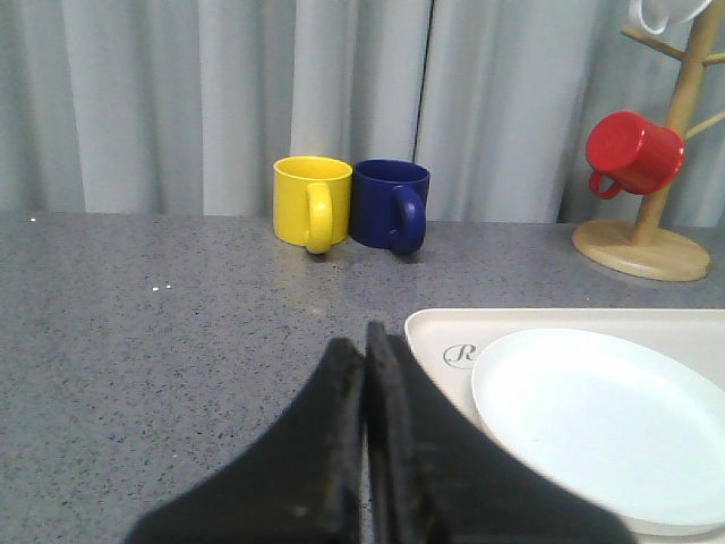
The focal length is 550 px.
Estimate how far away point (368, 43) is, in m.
0.633
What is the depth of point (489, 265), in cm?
61.0
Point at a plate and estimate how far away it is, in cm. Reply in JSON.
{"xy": [597, 410], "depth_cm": 39.7}
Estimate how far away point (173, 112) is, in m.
0.656
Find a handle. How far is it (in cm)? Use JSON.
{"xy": [406, 238], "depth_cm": 58.1}
